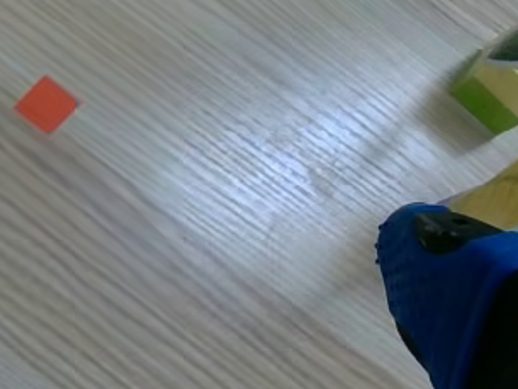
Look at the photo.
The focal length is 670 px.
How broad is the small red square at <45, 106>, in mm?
That'd be about 19 mm.
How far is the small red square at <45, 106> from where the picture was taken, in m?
It's about 0.285 m away.
